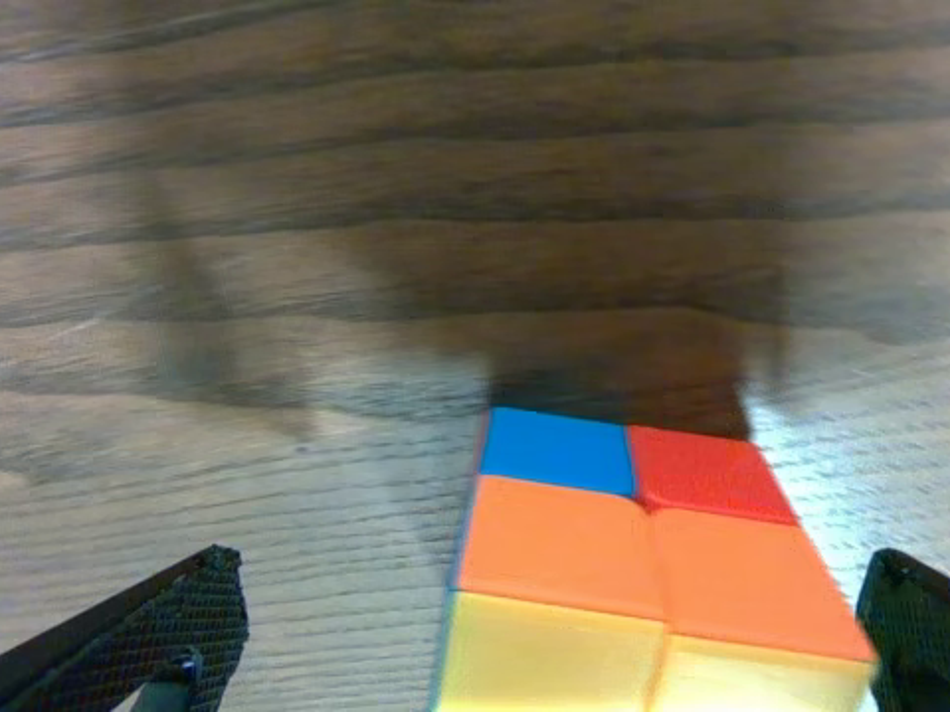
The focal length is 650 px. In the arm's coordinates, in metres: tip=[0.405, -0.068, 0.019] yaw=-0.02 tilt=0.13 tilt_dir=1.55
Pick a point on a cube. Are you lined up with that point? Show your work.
Cube: at (539, 655)
Going straight down, the gripper lands at: (534, 584)
Offset right in the image ~ 0.001 m
Offset up in the image ~ 0.008 m, after correcting for the viewing angle (in raw pixels, the point is below the landing spot)
Image right, in the arm's axes = (cos(yaw), sin(yaw)) = (cos(-0.02), sin(-0.02)) = (1.000, -0.020)
Image up, in the arm's axes = (-sin(yaw), cos(yaw)) = (0.020, 1.000)
Move = offset right * image right + offset up * image up = 0.001 * (1.000, -0.020) + 0.008 * (0.020, 1.000) = (0.001, 0.008) m
Goal = tip + move = (0.405, -0.068) + (0.001, 0.008) = (0.406, -0.060) m
Distance to move = sqrt(0.001**2 + 0.008**2) = 0.008 m
Lined up (within 0.02 m)? 0.008 < 0.02, so yes
